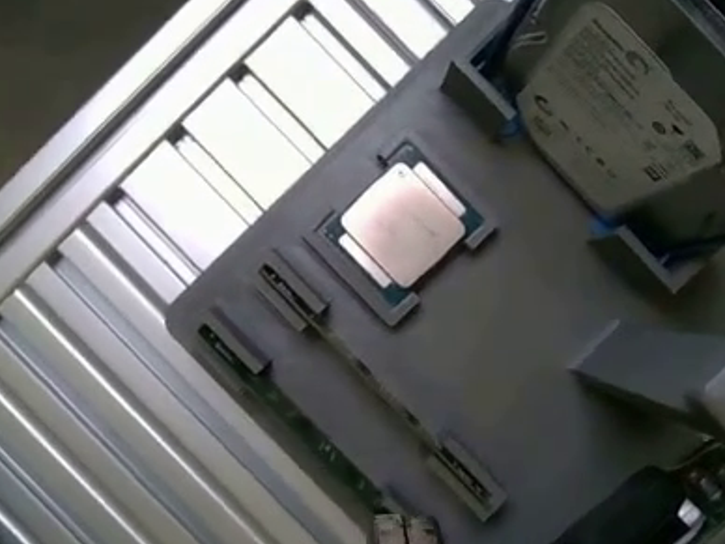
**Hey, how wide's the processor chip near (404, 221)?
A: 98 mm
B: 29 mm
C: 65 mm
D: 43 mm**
D

